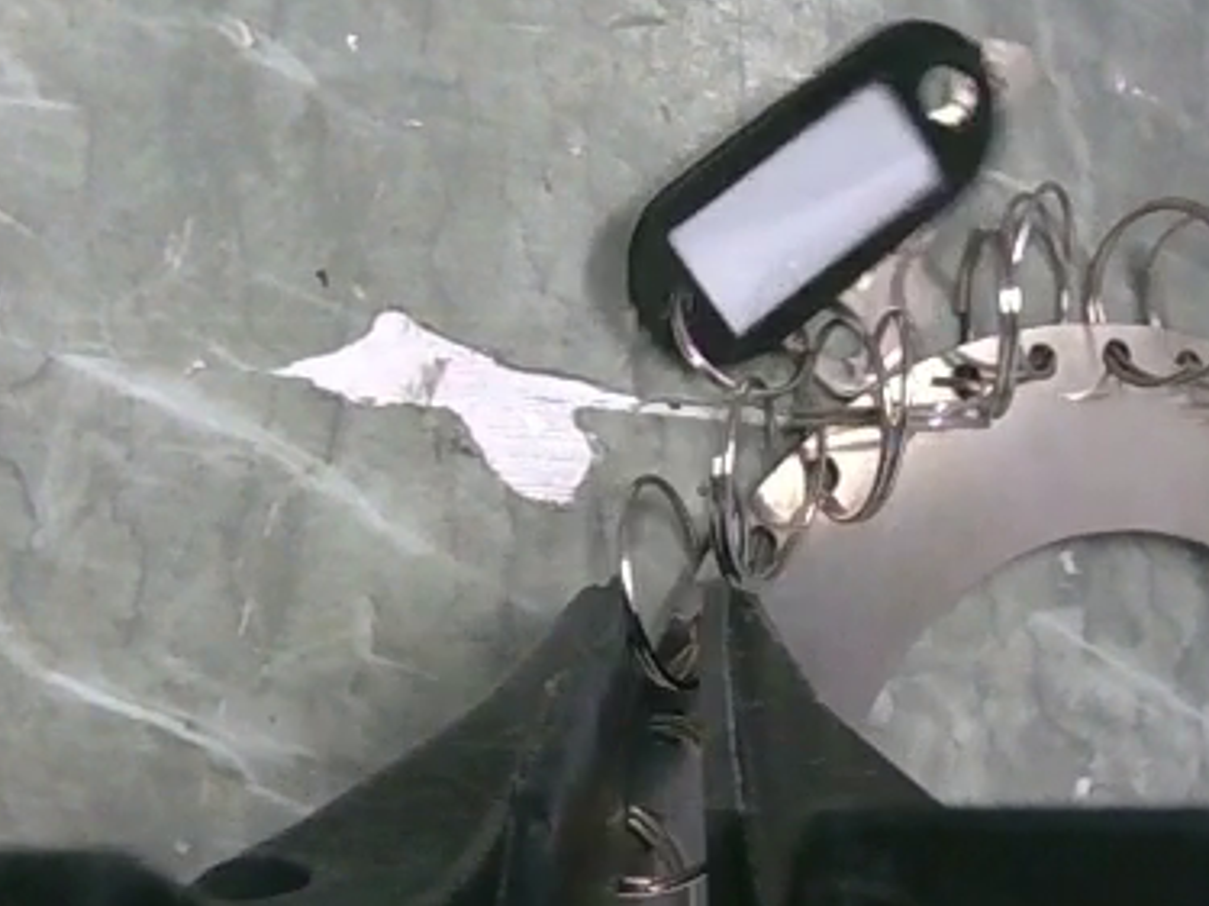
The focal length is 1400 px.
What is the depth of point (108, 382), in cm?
13.6
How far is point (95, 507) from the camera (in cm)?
13.5
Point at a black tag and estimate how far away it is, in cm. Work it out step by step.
Position in the image: (814, 204)
Edge pixels: (755, 117), (875, 264)
Size in pixels = √((875 − 755)² + (264 − 117)²) = 190 px
Actual size ≈ 2.2 cm
Depth = focal length × actual size / size in pixels = 1400 × 2.2 / 190 = 16.2 cm
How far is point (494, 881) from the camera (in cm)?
7.4
